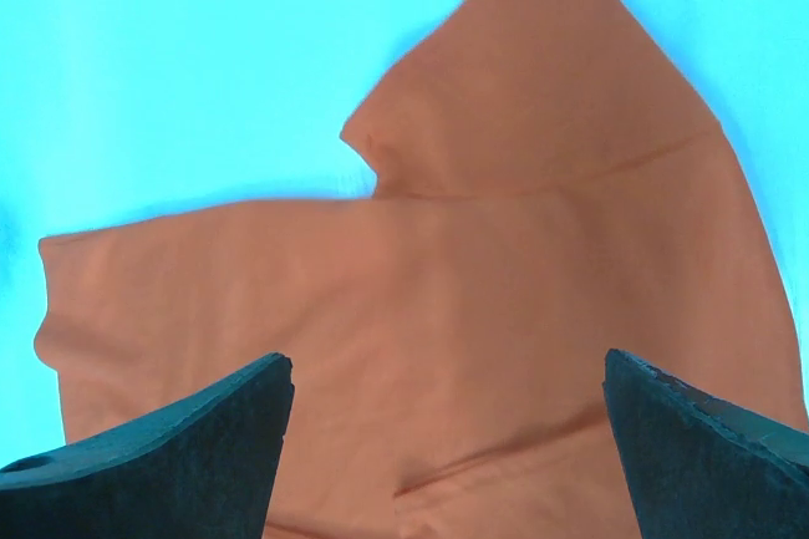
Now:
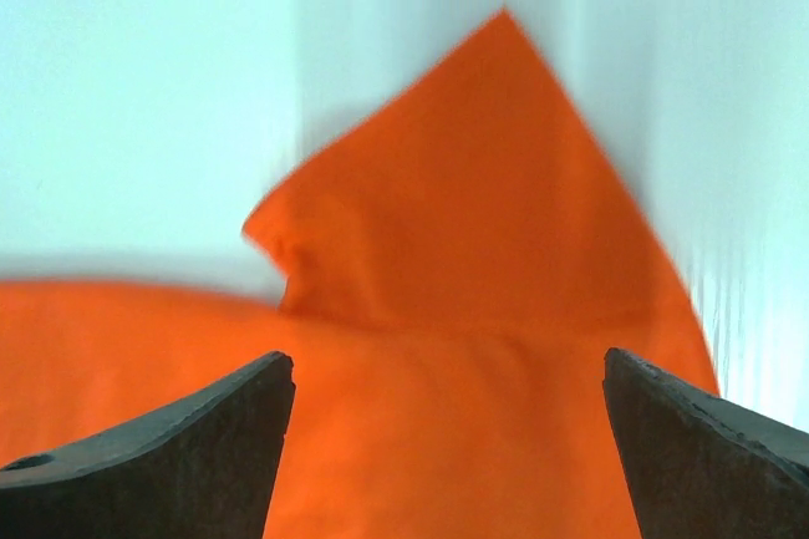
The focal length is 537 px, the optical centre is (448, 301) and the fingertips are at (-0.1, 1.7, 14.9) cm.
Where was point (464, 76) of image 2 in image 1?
out of view
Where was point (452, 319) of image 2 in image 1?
[513, 181]
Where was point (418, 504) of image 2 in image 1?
[495, 358]
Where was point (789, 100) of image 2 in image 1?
out of view
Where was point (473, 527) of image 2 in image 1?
[543, 373]
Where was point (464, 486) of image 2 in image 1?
[533, 334]
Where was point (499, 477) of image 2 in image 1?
[563, 321]
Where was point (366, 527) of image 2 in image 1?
[451, 387]
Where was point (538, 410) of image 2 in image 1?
[592, 249]
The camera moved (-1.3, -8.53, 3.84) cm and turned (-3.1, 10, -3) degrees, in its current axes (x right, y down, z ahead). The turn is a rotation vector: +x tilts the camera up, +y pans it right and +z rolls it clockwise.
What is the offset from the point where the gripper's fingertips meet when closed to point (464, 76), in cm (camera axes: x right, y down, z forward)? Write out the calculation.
Same point in image 1: out of view, so can't triangulate
Estimated depth ≈ 22.8 cm
Right of the camera = (x - centre x) · depth / focal length = (464 - 448) · 22.8 / 537 = 0.7 cm
Down from the camera = (y - centre y) · depth / focal length = (76 - 301) · 22.8 / 537 = -9.6 cm
Offset = (right, down, depth) - fingertips = (0.7, -9.6, 22.8) - (-0.1, 1.7, 14.9) = (0.8, -11.3, 7.9) cm
Would closing now pinch that exact spot? no
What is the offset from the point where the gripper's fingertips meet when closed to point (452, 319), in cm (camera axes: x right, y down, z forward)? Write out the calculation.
Same point in image 1: (513, 181)
Lens distortion: small
Corrected for the turn = (513, 181) rotated by (3.1, -10, 3) degrees = (426, 152)
Shift in y = 152 - 319 = -167 px
Pixels from centre = 152 - 301 = -149 px
Depth = (focal length · move down - pixels from centre · move ahead) / shift = (537 · (-8.53) - (-149) · 3.84) / (-167) = (-4580.61 - (-572.16)) / (-167) = -4008.45 / (-167) = 24.0 cm
Right of the camera = (x - centre x) · depth / focal length = (452 - 448) · 24.0 / 537 = 0.2 cm
Down from the camera = (y - centre y) · depth / focal length = (319 - 301) · 24.0 / 537 = 0.8 cm
Offset = (right, down, depth) - fingertips = (0.2, 0.8, 24.0) - (-0.1, 1.7, 14.9) = (0.3, -0.9, 9.1) cm
Would closing now pinch that exact spot? no
